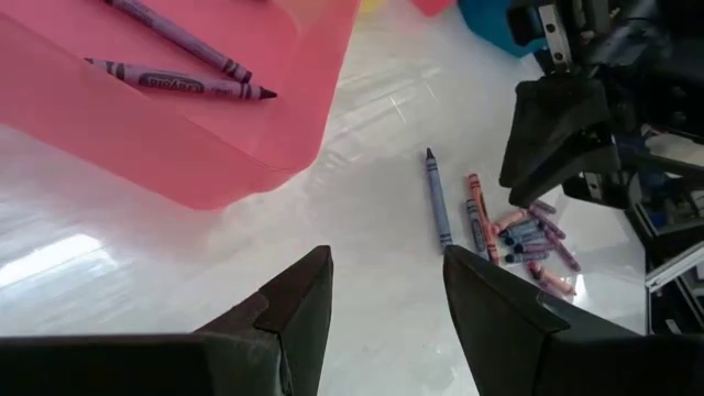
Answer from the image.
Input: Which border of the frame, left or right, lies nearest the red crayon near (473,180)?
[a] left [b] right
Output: b
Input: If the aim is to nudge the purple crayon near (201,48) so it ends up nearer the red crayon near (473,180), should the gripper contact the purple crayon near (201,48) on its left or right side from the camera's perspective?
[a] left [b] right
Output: a
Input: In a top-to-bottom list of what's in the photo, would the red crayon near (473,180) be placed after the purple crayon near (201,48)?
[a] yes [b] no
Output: a
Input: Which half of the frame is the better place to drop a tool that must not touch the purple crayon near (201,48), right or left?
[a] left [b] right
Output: b
